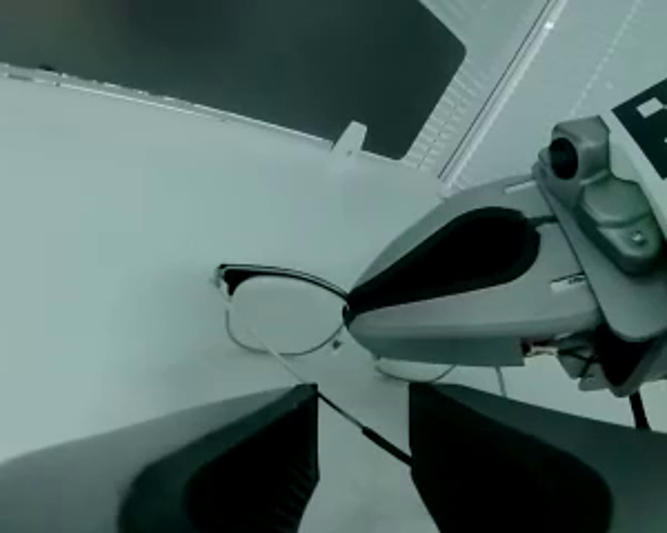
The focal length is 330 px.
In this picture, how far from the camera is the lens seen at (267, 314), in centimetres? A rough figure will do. 19 cm
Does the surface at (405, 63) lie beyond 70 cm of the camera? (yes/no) no
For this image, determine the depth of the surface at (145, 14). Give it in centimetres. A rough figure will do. 25 cm
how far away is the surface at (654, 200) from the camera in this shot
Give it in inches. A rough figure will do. 3 in
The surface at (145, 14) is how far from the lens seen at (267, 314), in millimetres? 306 mm
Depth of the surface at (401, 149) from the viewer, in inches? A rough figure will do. 23 in
